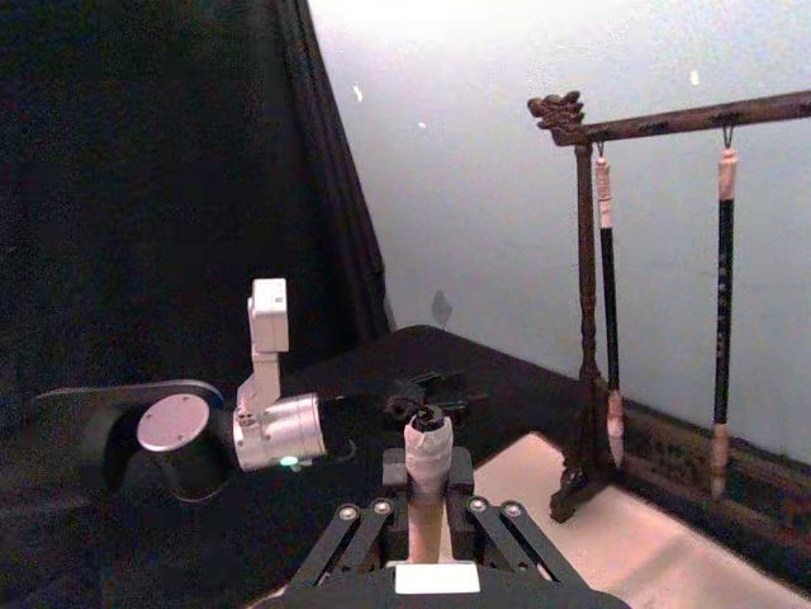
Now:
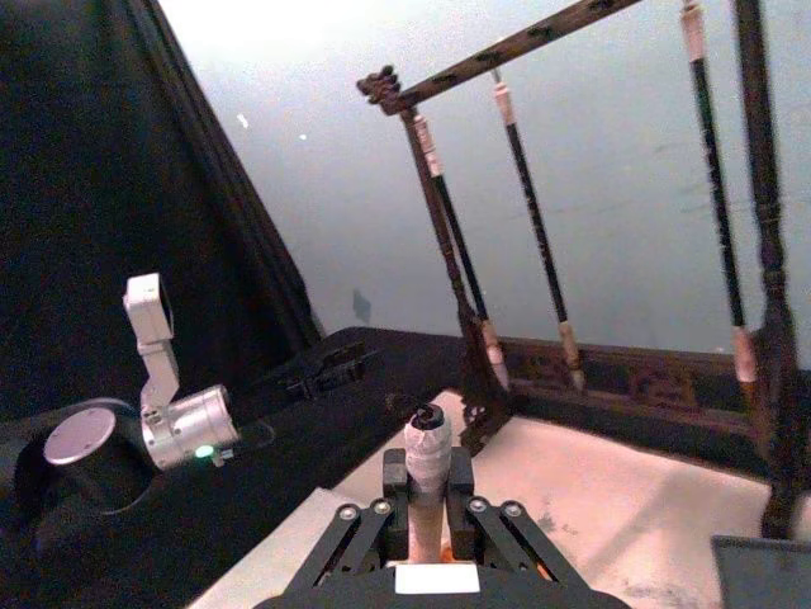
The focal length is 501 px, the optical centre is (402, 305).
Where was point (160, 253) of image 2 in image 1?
[254, 209]
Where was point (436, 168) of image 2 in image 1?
[606, 219]
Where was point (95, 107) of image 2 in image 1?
[215, 54]
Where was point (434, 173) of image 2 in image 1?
[601, 224]
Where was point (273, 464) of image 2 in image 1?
[338, 466]
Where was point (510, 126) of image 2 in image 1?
[724, 201]
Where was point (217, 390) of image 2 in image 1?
[312, 399]
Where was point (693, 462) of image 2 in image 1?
out of view
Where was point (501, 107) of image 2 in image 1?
[721, 177]
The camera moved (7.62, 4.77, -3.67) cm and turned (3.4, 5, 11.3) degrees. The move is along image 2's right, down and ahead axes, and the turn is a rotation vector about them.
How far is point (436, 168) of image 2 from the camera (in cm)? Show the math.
Same point in image 1: (606, 219)
Lens distortion: small
Corrected for the turn = (606, 219) rotated by (-3.4, -5, -11.3) degrees = (538, 219)
Disparity in x = 538 - 436 = 102 px
Pixels from centre = 538 - 402 = 136 px
Depth = (focal length * move right - pixels from centre * move ahead) / disparity = (501 * 7.62 - 136 * (-3.67)) / 102 = (3817.62 - (-499.12)) / 102 = 4316.74 / 102 = 42.3 cm
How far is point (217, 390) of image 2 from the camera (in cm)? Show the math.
Same point in image 1: (312, 399)
Lens distortion: small
Corrected for the turn = (312, 399) rotated by (-3.4, -5, -11.3) degrees = (289, 453)
Disparity in x = 289 - 217 = 72 px
Pixels from centre = 289 - 402 = -113 px
Depth = (focal length * move right - pixels from centre * move ahead) / disparity = (501 * 7.62 - (-113) * (-3.67)) / 72 = (3817.62 - 414.71) / 72 = 3402.91 / 72 = 47.3 cm
